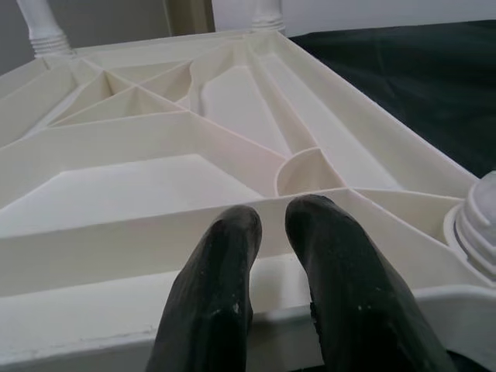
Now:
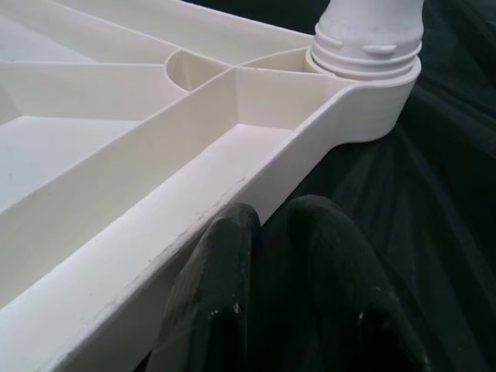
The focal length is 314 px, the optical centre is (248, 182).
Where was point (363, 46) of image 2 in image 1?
out of view
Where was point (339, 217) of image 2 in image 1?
on the gripper
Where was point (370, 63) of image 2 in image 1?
out of view
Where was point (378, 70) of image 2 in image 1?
out of view
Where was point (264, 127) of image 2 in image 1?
out of view
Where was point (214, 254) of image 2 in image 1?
on the gripper
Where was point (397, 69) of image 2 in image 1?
out of view
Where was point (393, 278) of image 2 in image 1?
on the gripper
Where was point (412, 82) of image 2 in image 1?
out of view
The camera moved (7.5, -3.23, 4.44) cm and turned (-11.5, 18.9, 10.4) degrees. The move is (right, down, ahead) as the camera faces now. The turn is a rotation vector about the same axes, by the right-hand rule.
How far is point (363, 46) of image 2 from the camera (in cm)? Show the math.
Same point in image 1: out of view, so can't triangulate
Depth ≈ 14.6 cm
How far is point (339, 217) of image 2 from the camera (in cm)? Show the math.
Same point in image 1: it moves with the camera, so can't triangulate
Depth ≈ 7.8 cm
